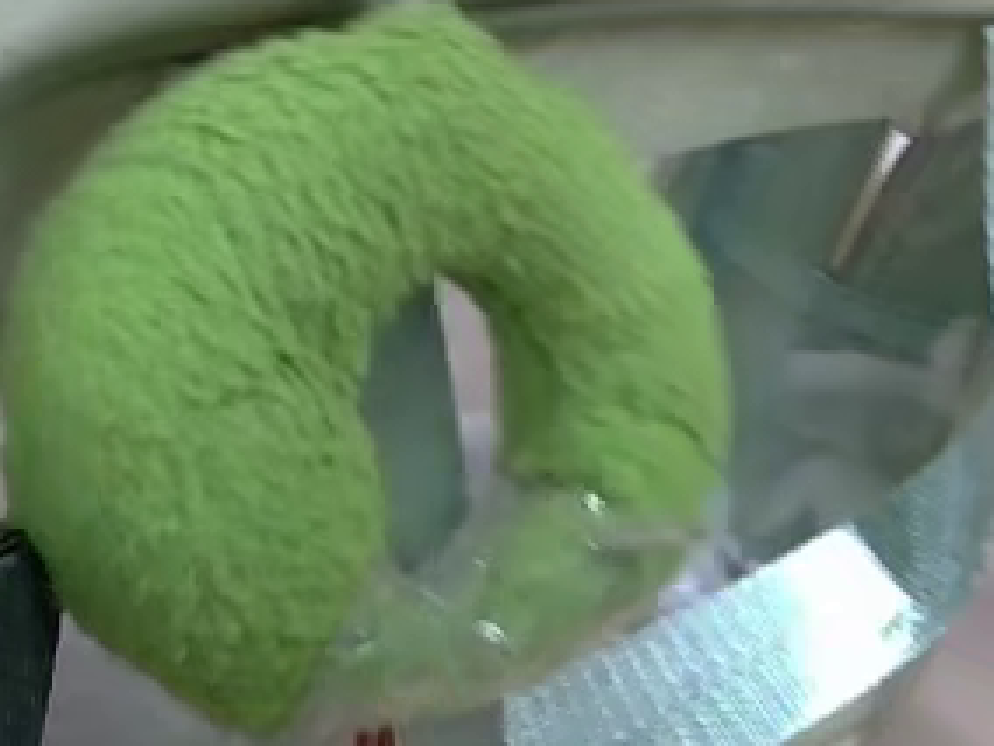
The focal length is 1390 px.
Is the green plush keychain more than 2 cm in width? Return a boolean.
True
Where along the depth axis is the green plush keychain, counting from the camera?
9.2 cm.
